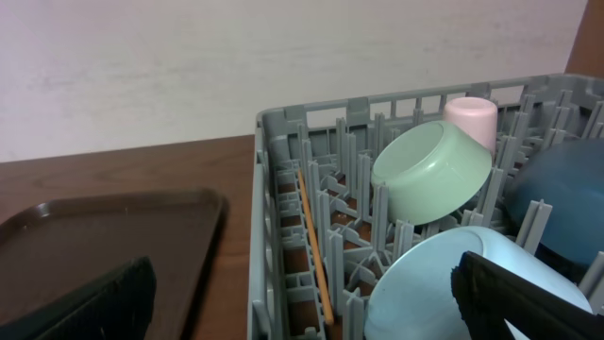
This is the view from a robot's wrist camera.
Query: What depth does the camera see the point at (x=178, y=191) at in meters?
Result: 0.459 m.
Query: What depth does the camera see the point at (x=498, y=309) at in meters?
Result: 0.071 m.
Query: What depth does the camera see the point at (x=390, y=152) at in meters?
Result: 0.336 m.
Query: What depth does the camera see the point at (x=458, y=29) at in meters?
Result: 0.545 m.
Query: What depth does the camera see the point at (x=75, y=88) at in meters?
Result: 0.560 m.
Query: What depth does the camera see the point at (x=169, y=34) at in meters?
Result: 0.529 m.
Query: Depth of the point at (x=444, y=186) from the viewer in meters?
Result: 0.272 m.
